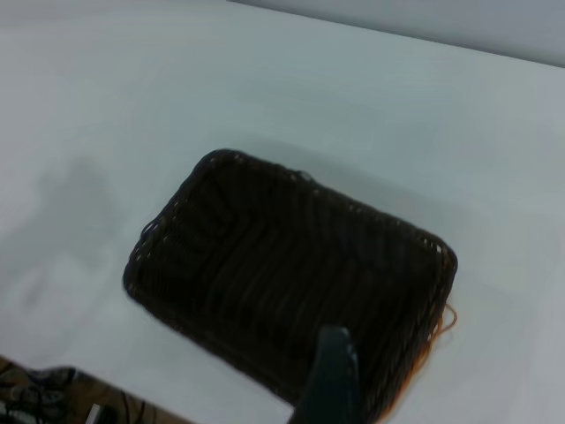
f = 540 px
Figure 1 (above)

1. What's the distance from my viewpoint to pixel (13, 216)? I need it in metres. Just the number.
0.797
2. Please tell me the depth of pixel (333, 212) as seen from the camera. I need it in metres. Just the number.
0.577
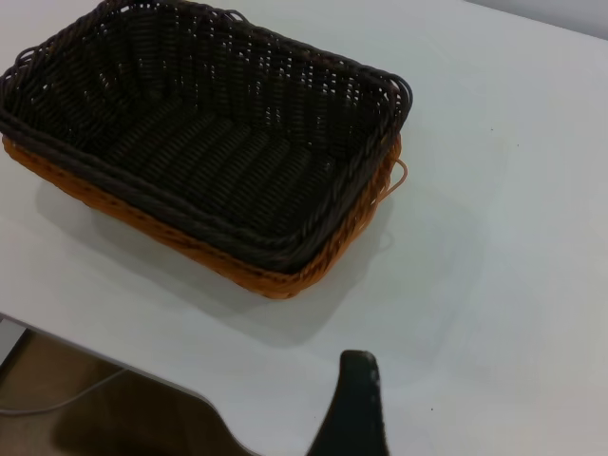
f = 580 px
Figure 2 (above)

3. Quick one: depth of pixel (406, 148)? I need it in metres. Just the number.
0.616
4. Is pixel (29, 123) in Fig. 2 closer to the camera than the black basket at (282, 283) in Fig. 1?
Yes.
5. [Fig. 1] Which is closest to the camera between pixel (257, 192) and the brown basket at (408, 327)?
brown basket at (408, 327)
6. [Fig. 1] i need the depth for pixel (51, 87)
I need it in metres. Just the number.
0.889
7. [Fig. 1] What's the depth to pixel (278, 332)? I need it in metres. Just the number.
0.628
